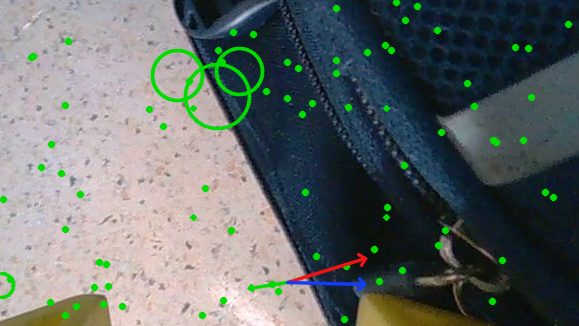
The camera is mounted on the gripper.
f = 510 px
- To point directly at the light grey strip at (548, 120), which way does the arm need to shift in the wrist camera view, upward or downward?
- Camera frame says up.
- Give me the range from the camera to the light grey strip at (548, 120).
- About 0.052m from the camera.
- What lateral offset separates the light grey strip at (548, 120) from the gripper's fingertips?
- Should be 0.032m to the right.
